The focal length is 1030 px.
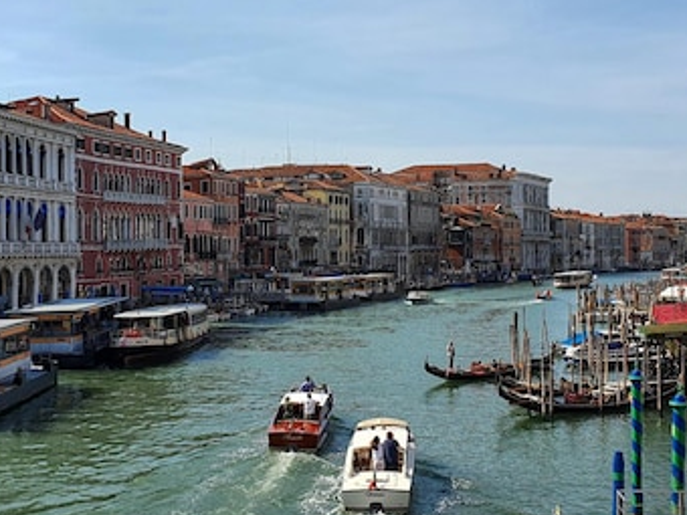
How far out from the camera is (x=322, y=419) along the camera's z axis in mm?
24131

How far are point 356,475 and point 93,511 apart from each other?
15.5 feet

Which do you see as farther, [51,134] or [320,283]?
[320,283]

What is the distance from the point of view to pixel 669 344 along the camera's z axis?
38.4 m

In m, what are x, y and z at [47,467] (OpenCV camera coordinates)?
(-6.29, 4.46, 22.09)

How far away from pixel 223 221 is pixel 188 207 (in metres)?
5.85

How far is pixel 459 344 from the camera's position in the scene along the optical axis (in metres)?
49.6

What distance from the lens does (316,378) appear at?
1446 inches

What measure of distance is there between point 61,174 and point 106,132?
634 centimetres

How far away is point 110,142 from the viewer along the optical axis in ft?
184

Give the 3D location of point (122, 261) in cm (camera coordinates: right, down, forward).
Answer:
(-1224, 22, 5731)

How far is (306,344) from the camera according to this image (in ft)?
161

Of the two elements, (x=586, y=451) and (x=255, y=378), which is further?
(x=255, y=378)

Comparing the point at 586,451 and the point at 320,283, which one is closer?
the point at 586,451

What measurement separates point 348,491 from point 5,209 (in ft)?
97.4

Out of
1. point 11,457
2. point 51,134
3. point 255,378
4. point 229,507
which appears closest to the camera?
point 229,507

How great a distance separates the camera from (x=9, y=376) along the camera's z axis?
99.5 feet

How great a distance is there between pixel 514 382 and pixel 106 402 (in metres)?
12.2

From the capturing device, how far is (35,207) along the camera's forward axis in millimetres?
46236

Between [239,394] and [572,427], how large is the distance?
10.6 meters

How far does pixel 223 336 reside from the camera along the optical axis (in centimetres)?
5309

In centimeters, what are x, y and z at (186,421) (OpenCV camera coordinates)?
(-418, 436, 2771)

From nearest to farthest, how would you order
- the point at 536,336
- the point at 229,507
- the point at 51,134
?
the point at 229,507 < the point at 51,134 < the point at 536,336
